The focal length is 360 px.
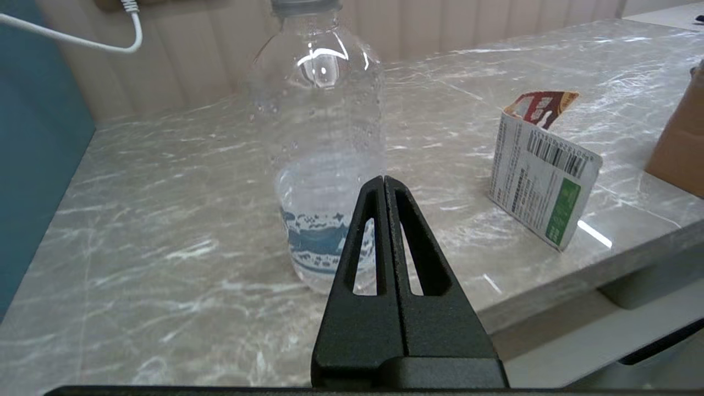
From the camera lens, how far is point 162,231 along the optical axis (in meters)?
0.327

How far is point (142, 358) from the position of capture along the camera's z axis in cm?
22.3

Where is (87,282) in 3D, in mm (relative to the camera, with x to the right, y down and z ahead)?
(-210, 63, 283)

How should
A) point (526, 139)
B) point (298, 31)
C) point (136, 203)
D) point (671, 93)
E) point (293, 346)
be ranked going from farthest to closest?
point (671, 93), point (136, 203), point (526, 139), point (293, 346), point (298, 31)

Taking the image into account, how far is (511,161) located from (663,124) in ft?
0.835

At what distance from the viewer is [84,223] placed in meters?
0.351

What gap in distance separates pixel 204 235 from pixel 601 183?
1.163 ft

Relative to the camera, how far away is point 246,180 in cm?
38.7

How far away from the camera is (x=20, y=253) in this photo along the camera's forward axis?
300 millimetres

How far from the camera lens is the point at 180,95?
1.810ft

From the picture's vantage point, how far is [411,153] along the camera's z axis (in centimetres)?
39.6

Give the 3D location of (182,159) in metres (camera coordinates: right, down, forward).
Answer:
(-0.209, -0.053, 0.444)

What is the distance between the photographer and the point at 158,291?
10.50 inches

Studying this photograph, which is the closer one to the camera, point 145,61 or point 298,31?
point 298,31

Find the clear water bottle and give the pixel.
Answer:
[324, 165]

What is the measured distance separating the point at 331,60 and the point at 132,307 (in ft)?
0.735

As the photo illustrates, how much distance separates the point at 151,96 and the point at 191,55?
8.6 centimetres

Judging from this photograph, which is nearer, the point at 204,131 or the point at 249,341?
the point at 249,341
